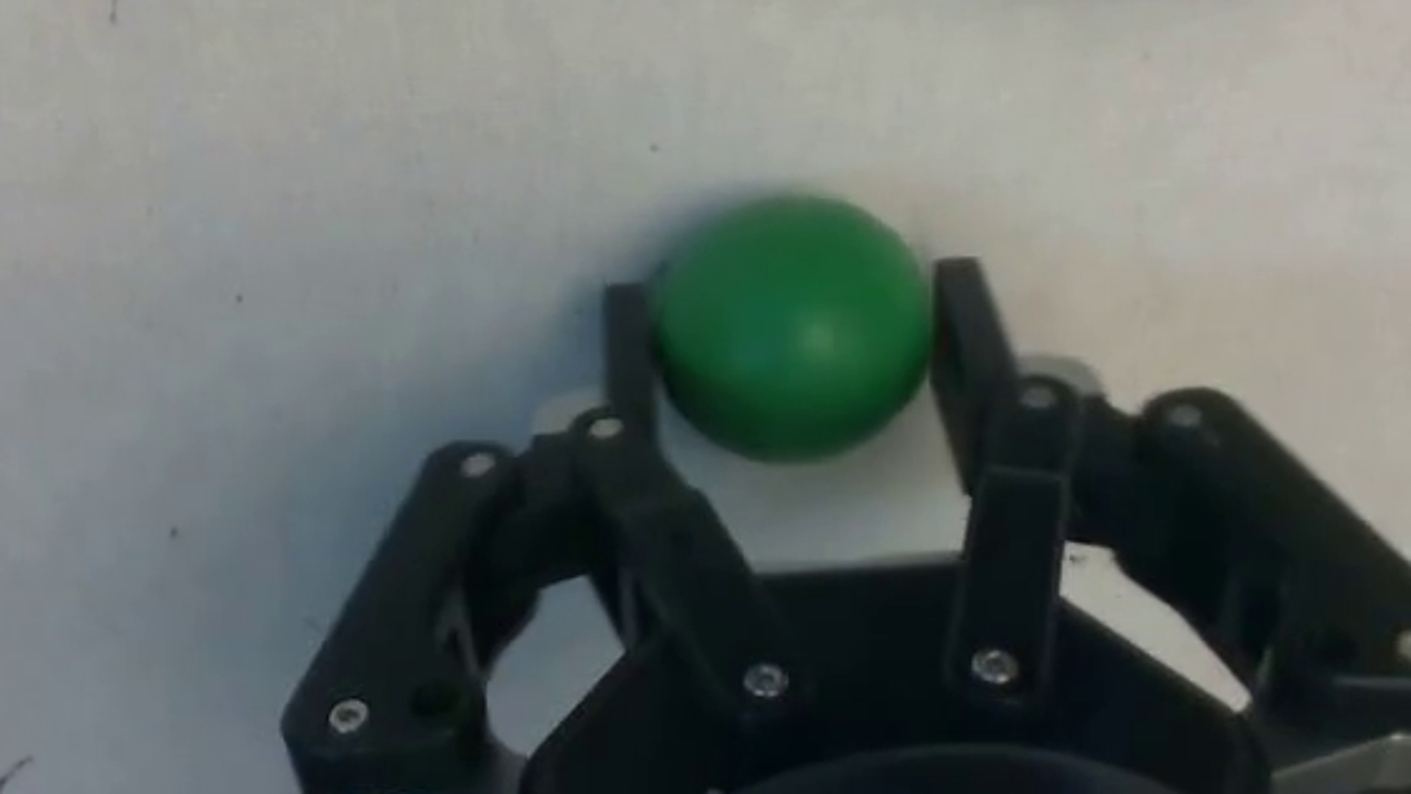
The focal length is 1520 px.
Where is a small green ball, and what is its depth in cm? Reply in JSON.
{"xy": [794, 305], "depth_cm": 22.6}
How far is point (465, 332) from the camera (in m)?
0.265
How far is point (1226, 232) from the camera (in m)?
0.265
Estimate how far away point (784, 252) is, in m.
0.229
